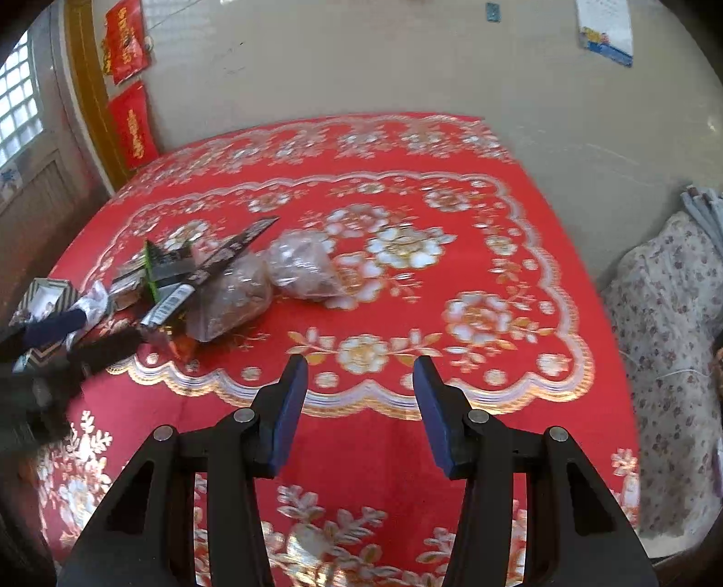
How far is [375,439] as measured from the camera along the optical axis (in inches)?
5.48

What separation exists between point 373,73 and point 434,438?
0.627 metres

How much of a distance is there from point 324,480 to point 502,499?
0.110 meters

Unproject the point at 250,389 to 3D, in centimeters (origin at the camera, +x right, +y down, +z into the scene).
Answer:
(-7.0, 6.1, 16.2)

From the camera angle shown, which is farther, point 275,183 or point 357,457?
point 275,183

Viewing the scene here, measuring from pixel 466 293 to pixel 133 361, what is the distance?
27.8 centimetres

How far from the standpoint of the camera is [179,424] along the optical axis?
145mm

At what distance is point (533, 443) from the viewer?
0.066 m

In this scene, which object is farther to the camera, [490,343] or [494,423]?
[490,343]

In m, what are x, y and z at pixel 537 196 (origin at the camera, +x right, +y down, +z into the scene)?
(0.213, -0.117, 0.279)

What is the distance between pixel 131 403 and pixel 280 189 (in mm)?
282

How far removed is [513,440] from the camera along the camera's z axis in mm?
68

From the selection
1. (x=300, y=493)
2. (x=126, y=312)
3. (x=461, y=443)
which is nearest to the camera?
(x=461, y=443)

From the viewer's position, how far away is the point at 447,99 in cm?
47.9

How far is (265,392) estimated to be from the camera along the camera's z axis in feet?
0.295

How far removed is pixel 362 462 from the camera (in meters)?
0.131

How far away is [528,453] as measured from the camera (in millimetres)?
62

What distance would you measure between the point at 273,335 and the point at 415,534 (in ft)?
0.507

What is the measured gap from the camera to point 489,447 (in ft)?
0.202

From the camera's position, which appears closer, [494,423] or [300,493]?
[494,423]

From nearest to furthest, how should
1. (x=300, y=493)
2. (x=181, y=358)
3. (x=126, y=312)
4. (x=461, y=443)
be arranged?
(x=461, y=443)
(x=300, y=493)
(x=181, y=358)
(x=126, y=312)

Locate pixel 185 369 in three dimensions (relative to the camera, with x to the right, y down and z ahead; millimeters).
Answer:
(-129, 55, 172)

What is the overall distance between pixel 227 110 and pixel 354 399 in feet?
2.284
